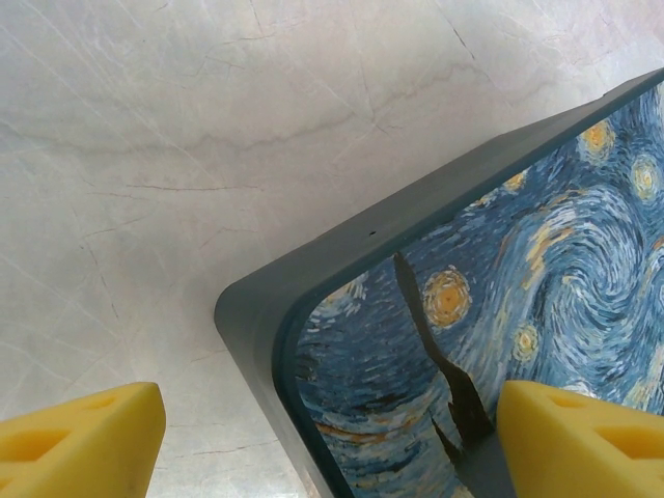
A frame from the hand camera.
* **L/R of the tin at <540, 259> w.r.t. gripper:** right
* **the tin at <540, 259> offset above or below gripper aim (wrist camera) (centimetres):** up 2.7
* **tool tip to the tin at <540, 259> along axis (centimetres):** 2.0
